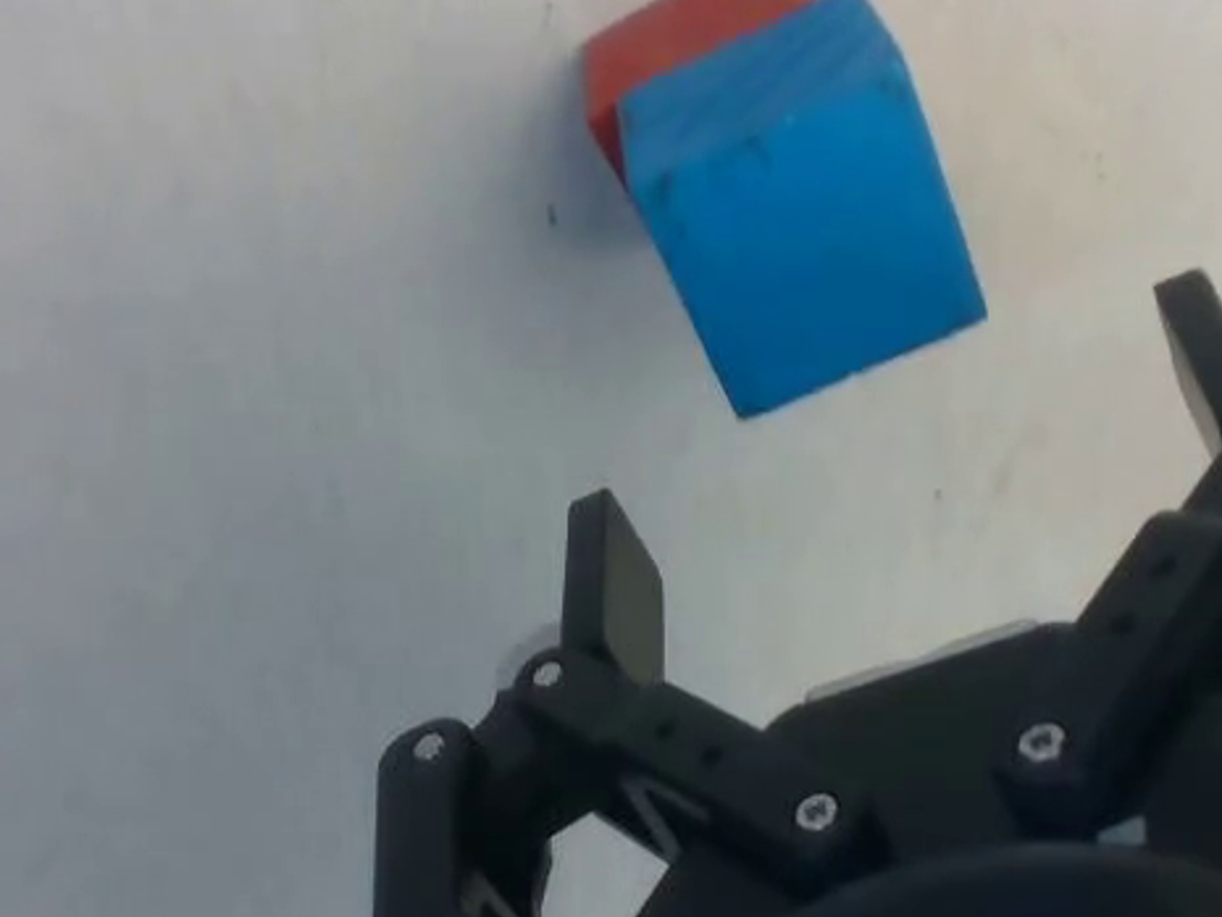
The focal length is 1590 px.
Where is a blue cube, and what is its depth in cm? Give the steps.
Location: (784, 177)
Endpoints: (666, 260), (931, 146)
Size in pixels = √((931 − 666)² + (260 − 146)²) = 288 px
Physical size ≈ 4.6 cm
Distance from the camera = focal length × physical size ÷ size in pixels = 1590 × 4.6 ÷ 288 = 25.4 cm
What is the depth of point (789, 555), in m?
0.430
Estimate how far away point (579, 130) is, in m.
0.360
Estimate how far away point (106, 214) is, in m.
0.366
